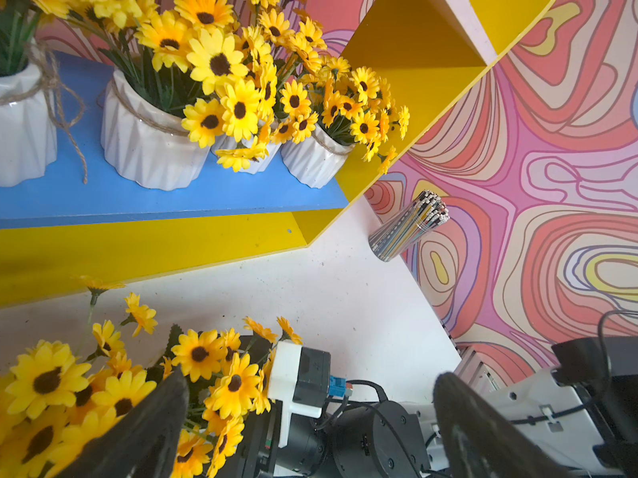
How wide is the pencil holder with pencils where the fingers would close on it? 7.7 centimeters.
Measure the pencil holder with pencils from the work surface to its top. 18.0 centimeters.
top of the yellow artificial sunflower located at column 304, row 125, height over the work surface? 24.9 centimeters.
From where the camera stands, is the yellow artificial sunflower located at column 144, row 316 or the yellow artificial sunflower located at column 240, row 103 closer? The yellow artificial sunflower located at column 240, row 103.
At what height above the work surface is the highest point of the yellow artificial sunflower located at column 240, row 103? 27.1 centimeters.
